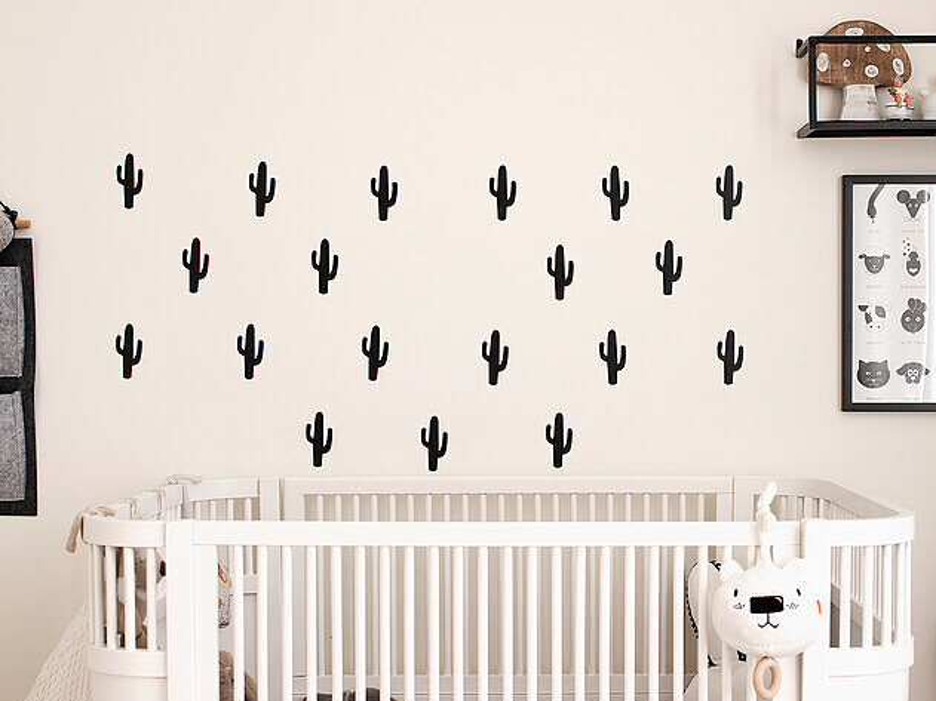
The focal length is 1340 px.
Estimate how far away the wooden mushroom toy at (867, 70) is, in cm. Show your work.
Edges: (813, 70), (911, 70)
Real span ≈ 18.0 cm
Apparent span = 911 - 813 = 98 px
Distance from the camera = focal length · real span / apparent span = 1340 · 18.0 / 98 = 246.1 cm
